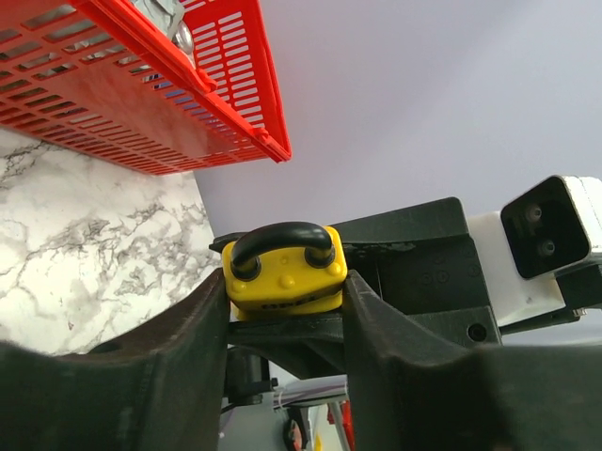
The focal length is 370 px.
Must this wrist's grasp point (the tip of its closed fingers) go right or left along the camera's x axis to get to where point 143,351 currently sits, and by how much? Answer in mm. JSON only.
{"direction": "left", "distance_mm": 24}

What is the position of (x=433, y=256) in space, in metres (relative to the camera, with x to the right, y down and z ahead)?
(0.068, 0.014, 0.192)

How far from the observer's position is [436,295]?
0.186 meters

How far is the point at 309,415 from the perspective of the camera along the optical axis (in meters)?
1.116

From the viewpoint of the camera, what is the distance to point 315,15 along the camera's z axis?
2.338 ft

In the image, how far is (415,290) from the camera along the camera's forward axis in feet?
0.625

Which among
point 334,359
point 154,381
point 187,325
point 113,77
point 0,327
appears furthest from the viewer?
point 0,327

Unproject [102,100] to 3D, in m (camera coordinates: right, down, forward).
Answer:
(-0.190, -0.123, 0.346)

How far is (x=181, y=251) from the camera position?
665 millimetres

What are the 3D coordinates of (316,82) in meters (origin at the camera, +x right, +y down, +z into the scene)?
(0.026, -0.297, 0.738)

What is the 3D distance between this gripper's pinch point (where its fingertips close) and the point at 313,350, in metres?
0.043

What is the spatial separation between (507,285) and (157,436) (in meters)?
0.174

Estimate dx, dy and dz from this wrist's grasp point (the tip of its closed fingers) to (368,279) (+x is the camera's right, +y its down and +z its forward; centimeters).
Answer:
(4.2, 0.8, 5.3)

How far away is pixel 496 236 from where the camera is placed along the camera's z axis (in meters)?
0.195

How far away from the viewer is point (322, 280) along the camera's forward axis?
0.128 m

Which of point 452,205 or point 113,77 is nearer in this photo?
point 452,205

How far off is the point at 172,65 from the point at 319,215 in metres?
0.537

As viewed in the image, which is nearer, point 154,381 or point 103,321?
point 154,381

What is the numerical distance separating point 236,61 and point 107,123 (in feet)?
1.015

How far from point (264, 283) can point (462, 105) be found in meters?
0.704

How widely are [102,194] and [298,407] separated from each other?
700 millimetres

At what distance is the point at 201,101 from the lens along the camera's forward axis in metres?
0.347

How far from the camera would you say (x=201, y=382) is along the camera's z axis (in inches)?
3.82

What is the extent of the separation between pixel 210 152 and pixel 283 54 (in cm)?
33.0

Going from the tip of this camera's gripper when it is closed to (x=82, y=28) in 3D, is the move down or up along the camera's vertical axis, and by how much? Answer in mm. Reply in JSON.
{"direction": "up", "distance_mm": 156}

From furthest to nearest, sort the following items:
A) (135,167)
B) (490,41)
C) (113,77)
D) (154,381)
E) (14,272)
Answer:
(490,41) > (135,167) > (14,272) > (113,77) > (154,381)

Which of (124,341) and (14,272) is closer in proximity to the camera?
(124,341)
